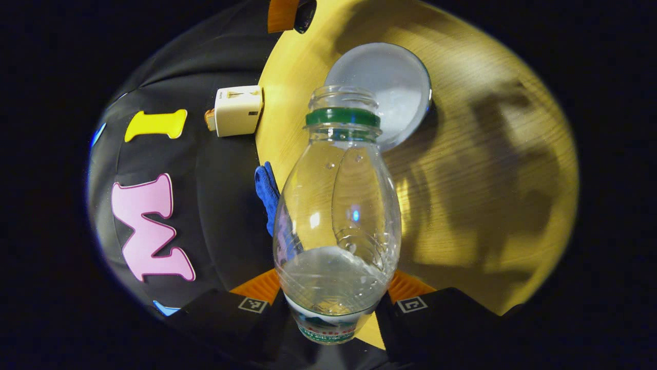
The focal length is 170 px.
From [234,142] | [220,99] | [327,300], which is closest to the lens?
[327,300]

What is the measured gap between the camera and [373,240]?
0.242 ft

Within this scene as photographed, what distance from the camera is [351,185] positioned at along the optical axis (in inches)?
2.92

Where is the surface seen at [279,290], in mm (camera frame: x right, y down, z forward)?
(-31, 75, 83)

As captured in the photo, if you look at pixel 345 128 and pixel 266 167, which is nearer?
pixel 345 128

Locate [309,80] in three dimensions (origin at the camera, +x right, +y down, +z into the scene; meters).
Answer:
(-0.030, -0.192, 0.207)

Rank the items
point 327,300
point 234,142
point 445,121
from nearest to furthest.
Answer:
point 327,300
point 445,121
point 234,142

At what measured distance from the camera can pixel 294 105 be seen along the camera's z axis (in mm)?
261

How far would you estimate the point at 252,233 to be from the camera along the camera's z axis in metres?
0.439

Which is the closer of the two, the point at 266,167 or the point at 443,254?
the point at 443,254

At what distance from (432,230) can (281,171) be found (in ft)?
1.072

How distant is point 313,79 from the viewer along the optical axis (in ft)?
0.656

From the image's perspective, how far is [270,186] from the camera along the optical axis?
398 mm

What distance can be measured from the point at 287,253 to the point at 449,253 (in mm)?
133

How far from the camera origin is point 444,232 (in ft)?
0.359

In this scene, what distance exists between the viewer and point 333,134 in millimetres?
78

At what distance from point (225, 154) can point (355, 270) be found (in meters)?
0.584

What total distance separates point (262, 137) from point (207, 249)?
0.418 metres

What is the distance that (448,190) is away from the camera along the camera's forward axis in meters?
0.104

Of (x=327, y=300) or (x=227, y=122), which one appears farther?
(x=227, y=122)

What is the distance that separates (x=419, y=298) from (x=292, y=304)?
0.242ft

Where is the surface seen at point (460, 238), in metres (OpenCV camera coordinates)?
(0.108, 0.048, 0.096)

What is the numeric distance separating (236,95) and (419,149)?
20.40 inches
